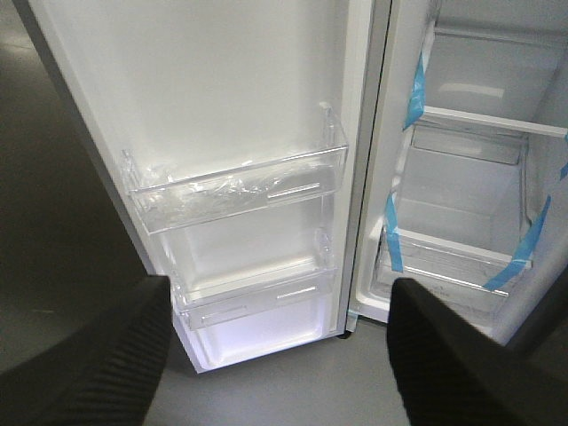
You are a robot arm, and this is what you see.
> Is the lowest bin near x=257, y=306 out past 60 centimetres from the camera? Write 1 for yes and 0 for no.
1
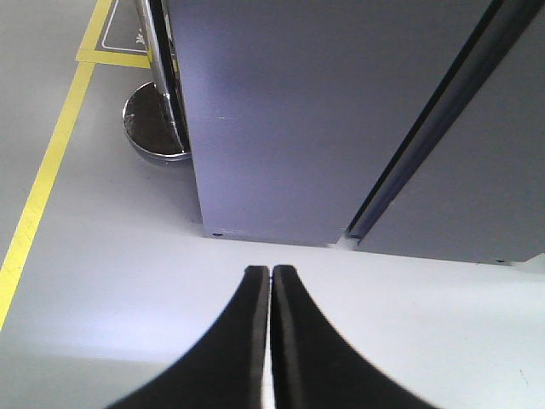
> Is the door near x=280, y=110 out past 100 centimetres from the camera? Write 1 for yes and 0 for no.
0
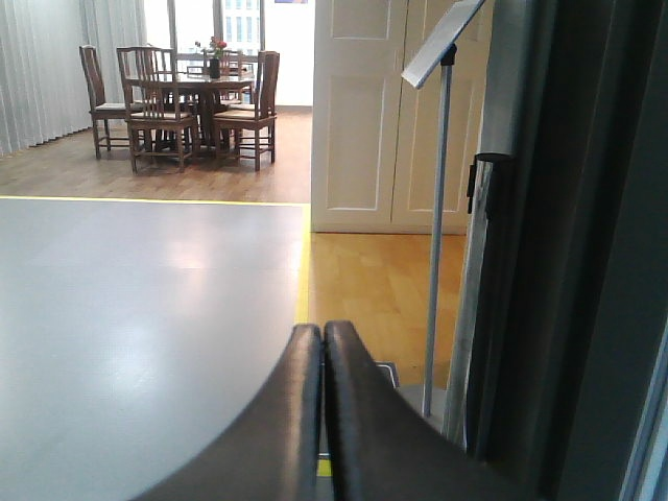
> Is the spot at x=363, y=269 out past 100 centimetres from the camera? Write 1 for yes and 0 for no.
1
